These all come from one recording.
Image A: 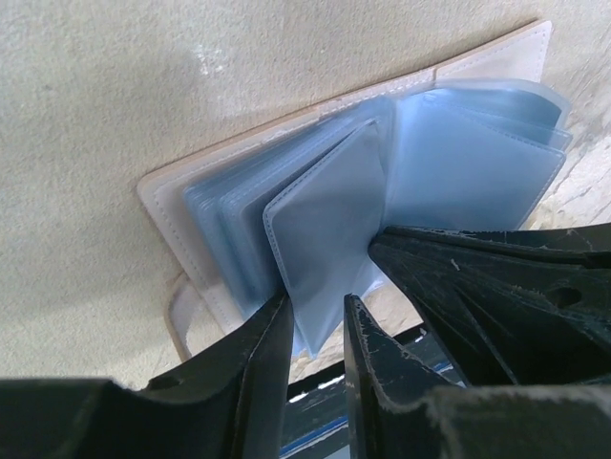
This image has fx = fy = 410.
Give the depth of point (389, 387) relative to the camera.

around 6.8 centimetres

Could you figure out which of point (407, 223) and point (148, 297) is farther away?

point (407, 223)

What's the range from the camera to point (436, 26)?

around 13.2 centimetres

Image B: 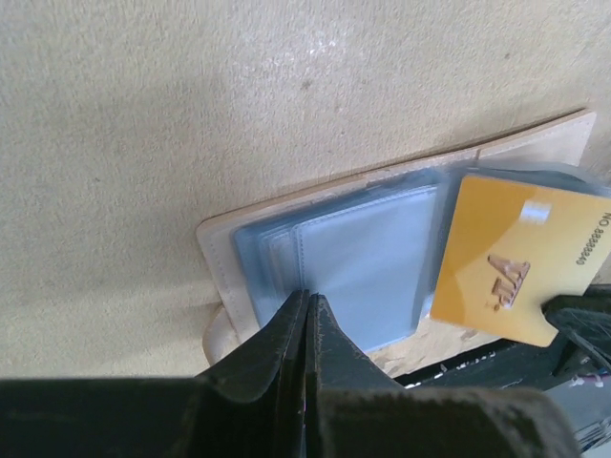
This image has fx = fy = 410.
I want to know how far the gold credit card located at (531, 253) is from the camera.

around 14.7 centimetres

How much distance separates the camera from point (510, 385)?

around 33.8 centimetres

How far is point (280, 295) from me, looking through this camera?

around 15.0 centimetres

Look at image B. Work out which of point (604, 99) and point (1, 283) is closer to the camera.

point (1, 283)

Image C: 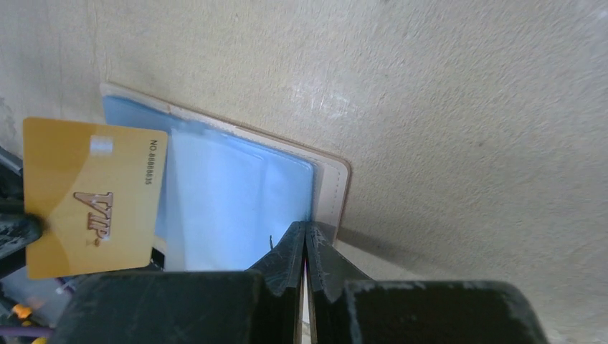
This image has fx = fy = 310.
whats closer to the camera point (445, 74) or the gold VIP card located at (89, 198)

point (445, 74)

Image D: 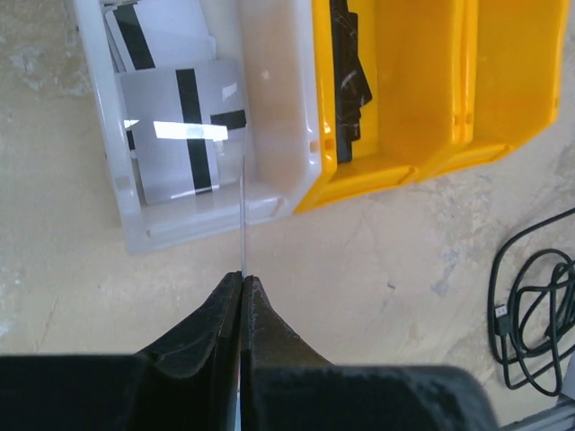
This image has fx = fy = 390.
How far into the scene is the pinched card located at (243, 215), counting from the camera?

around 25.8 centimetres

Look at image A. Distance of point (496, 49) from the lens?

around 15.0 centimetres

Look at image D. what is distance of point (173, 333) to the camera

around 8.6 centimetres

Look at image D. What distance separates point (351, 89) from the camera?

around 31.2 centimetres

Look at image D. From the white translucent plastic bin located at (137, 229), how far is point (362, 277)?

around 24.1 centimetres

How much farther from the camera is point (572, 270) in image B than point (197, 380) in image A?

7.3 centimetres

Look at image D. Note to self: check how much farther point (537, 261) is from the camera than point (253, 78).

around 26.9 centimetres

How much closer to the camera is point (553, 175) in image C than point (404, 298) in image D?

32.9 centimetres

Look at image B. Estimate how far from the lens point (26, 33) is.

around 8.7 centimetres

